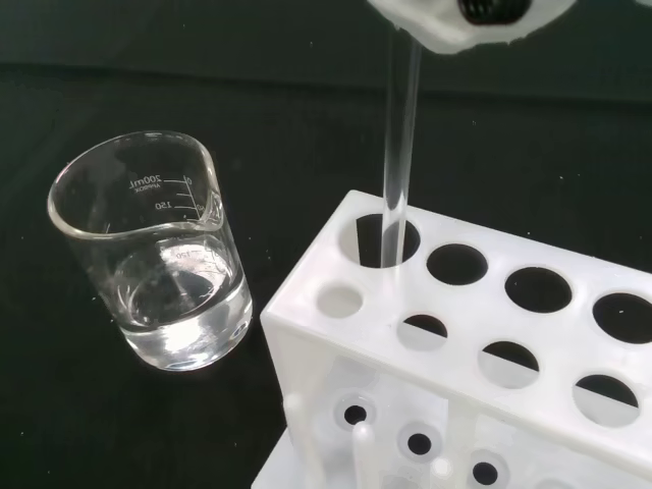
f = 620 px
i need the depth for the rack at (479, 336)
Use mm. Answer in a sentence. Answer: Measured from the camera, the rack at (479, 336) is 201 mm away.
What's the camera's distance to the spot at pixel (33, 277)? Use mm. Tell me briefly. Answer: The spot at pixel (33, 277) sits 365 mm from the camera.
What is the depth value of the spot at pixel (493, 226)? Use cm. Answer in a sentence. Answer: From the lens, the spot at pixel (493, 226) is about 35.8 cm away.
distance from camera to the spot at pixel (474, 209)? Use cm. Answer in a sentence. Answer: From where the picture was taken, the spot at pixel (474, 209) is about 36.9 cm away.
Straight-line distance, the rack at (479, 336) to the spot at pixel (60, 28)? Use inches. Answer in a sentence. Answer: The vector from the rack at (479, 336) to the spot at pixel (60, 28) has a length of 20.9 in.
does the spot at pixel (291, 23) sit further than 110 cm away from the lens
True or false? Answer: false
